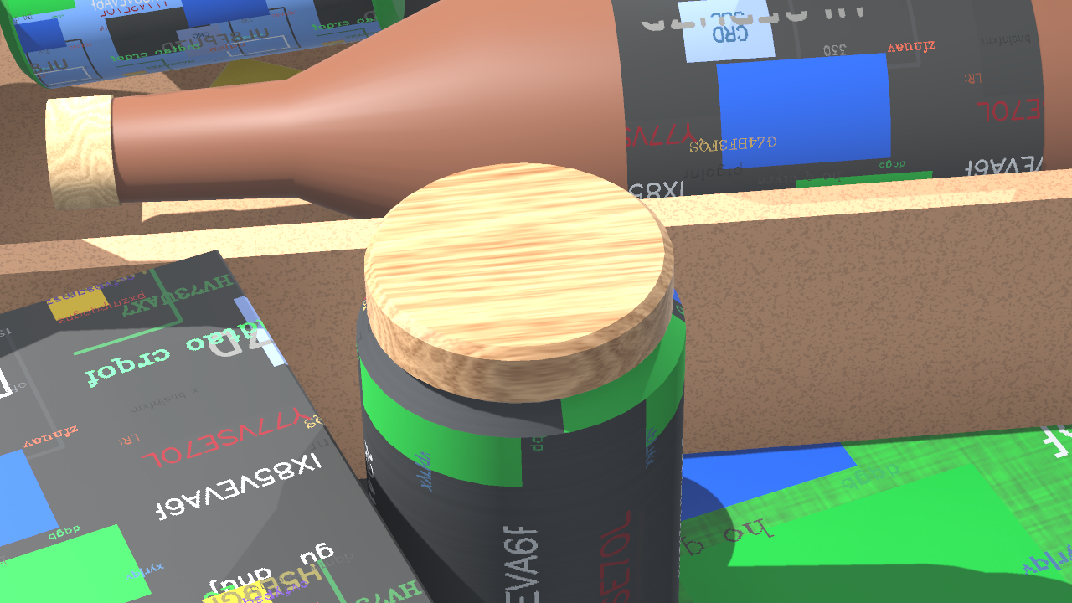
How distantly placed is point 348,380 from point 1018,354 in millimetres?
169

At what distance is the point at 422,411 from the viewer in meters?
0.54

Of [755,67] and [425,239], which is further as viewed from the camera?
[755,67]

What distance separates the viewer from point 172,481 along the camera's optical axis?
0.55 metres

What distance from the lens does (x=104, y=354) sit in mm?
582

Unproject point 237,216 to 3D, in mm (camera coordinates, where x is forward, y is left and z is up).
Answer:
(758, 85, 24)

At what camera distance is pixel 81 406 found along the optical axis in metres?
0.57

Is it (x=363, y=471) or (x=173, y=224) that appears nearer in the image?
(x=363, y=471)

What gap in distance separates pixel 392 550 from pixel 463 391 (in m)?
0.04

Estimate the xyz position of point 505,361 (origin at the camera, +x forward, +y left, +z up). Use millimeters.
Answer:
(523, 6, -12)

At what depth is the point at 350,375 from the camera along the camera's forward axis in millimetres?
657

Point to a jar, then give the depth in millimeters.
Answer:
(526, 389), 527 millimeters

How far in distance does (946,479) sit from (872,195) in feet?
0.27

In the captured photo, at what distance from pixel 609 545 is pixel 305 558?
0.07 meters

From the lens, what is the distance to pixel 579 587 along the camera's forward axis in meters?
0.56

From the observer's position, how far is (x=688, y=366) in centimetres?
66.5

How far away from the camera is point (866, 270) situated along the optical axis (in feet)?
2.13
